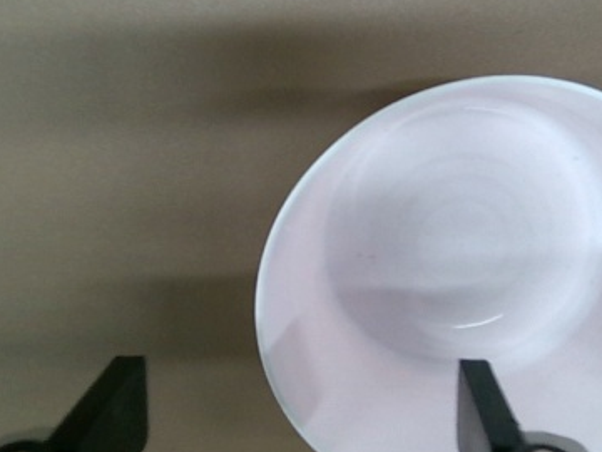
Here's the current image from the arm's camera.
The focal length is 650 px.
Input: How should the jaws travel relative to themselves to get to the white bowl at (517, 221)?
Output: 0.06 m right, 0.03 m up and 0.04 m forward from the fingertips.
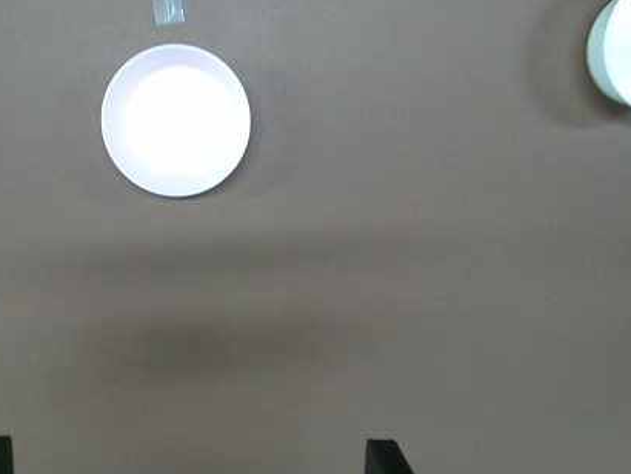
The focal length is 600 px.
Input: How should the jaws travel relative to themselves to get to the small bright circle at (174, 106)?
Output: 0.04 m left, 0.13 m up and 0.36 m forward from the fingertips.
